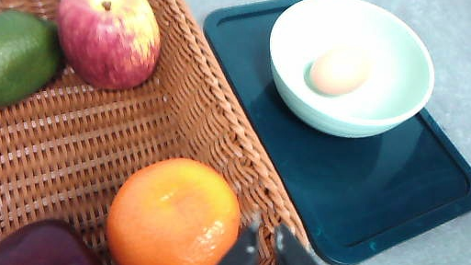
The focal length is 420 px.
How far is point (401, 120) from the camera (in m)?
0.314
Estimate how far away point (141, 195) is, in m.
0.236
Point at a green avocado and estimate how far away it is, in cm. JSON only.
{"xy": [13, 51], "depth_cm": 28.2}
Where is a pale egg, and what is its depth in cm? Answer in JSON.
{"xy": [337, 73], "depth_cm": 36.6}
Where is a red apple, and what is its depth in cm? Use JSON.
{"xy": [108, 29], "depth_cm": 28.5}
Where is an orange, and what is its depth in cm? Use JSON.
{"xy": [173, 216], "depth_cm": 23.0}
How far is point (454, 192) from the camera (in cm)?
35.7
